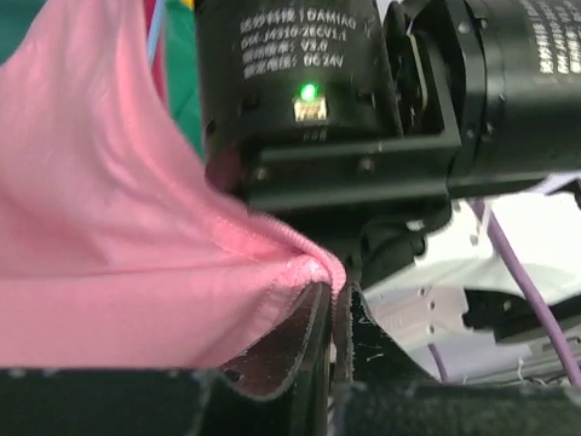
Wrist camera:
**How much does the label @ <285, 38> measure along its longest side in inches? Digits only.**
1.2

